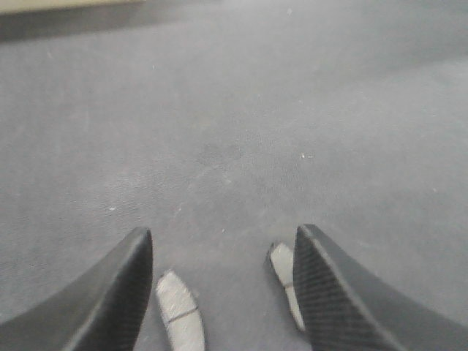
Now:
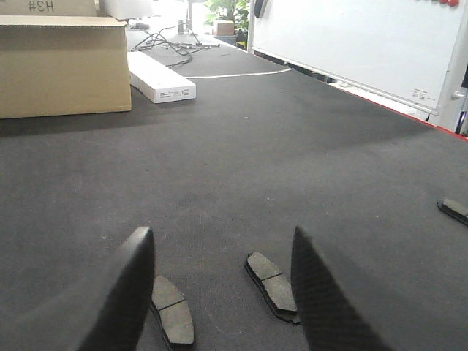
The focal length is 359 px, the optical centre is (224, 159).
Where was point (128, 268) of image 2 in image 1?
on the gripper
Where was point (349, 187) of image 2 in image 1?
[407, 139]
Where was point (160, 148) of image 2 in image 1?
[179, 66]
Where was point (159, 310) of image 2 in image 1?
[168, 321]
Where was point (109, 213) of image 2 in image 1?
[119, 171]
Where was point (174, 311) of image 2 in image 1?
[185, 324]
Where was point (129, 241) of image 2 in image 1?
on the gripper
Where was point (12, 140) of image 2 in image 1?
[11, 48]
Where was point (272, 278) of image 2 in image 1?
hidden
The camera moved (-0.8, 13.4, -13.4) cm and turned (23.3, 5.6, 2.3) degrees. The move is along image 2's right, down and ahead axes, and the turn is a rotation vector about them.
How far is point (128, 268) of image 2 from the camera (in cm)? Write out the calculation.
In image 1: it moves with the camera, so can't triangulate
Depth ≈ 8.8 cm
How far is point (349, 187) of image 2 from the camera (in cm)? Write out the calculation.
In image 1: (407, 139)
Lens distortion: small
Corrected for the turn = (407, 139) rotated by (-23.3, -5.6, -2.3) degrees = (375, 281)
Parallax in y = 281 − 187 = 94 px
Pixels from centre = 281 − 159 = 122 px
Depth = (focal length × move down − pixels from centre × move ahead) / parallax = (359 × 13.4 − 122 × (-13.4)) / 94 = (4810.6 − (-1634.8)) / 94 = 6445.4 / 94 = 68.6 cm
